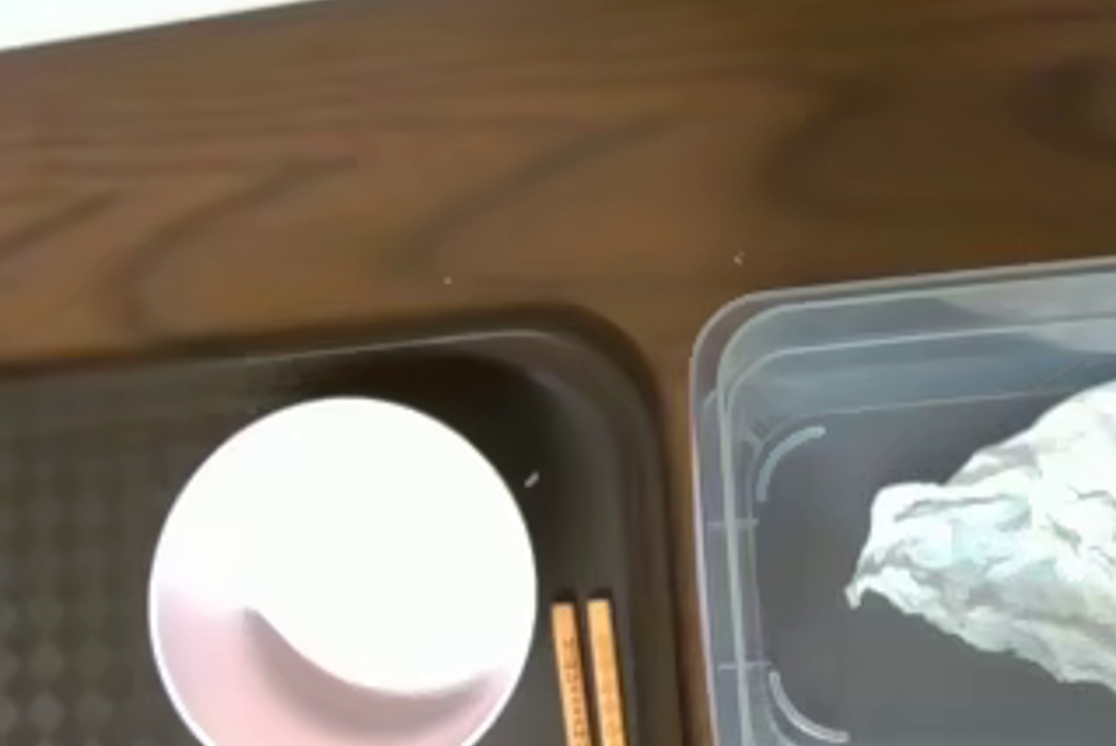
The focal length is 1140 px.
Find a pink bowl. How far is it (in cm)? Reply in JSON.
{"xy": [344, 555], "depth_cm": 37.8}
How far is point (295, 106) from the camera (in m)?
0.416
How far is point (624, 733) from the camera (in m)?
0.367
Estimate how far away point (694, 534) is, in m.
0.372
